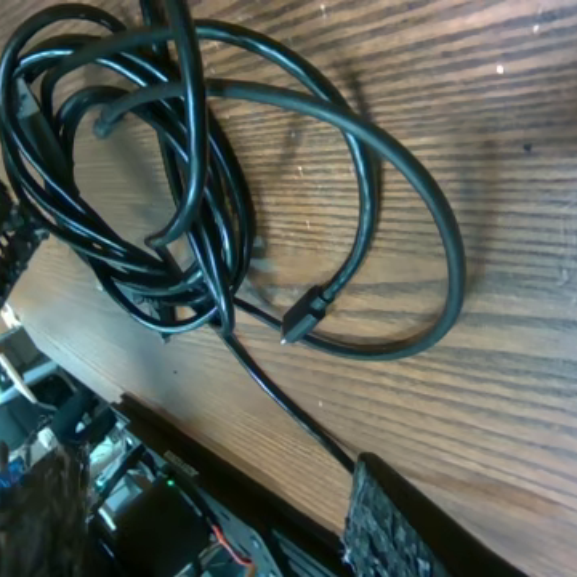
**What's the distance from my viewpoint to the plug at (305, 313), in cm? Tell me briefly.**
Estimated at 17.7 cm.

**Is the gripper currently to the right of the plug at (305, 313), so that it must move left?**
nope

